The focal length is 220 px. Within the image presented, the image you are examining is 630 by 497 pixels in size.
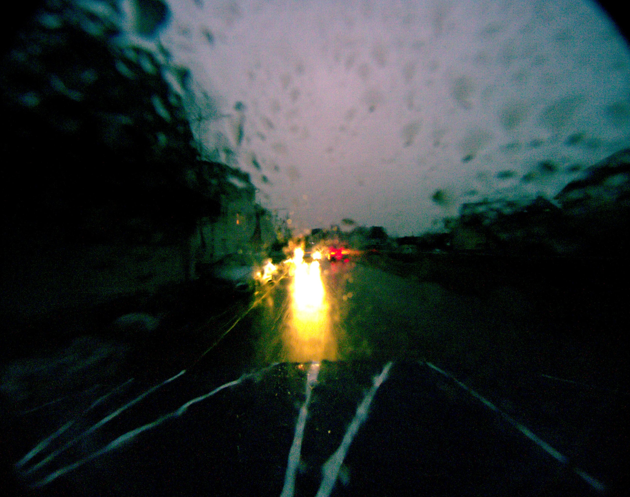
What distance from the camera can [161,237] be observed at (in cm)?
834

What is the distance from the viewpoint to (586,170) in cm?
2119

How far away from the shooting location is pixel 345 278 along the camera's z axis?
471 inches

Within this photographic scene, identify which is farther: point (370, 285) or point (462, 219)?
point (462, 219)

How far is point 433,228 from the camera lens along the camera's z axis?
32.7 metres

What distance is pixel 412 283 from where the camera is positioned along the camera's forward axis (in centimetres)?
990

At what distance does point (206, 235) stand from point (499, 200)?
56276 mm

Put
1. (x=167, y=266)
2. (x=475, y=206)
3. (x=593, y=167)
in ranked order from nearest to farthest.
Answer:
(x=167, y=266) → (x=593, y=167) → (x=475, y=206)

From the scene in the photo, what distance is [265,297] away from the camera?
7.86m

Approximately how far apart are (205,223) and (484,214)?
4954 cm

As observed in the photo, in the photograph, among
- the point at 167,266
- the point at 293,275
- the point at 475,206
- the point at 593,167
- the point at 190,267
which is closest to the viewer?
the point at 167,266

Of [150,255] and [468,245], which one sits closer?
[150,255]

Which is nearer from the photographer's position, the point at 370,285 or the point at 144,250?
the point at 144,250

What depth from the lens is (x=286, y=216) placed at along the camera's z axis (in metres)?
30.5

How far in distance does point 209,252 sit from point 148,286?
883cm

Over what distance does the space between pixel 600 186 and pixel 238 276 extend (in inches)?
1274

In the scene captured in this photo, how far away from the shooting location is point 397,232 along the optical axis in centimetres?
4652

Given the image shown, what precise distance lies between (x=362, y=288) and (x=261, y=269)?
406 cm

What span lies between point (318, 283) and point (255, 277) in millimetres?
4039

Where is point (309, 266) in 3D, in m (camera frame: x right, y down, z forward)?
(-0.68, 1.47, 20.86)

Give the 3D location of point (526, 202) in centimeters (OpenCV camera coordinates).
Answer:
(4203, -971, 4417)

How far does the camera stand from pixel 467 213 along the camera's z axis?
148 ft

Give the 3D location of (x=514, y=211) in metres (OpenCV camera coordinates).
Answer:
(38.04, -7.48, 42.43)
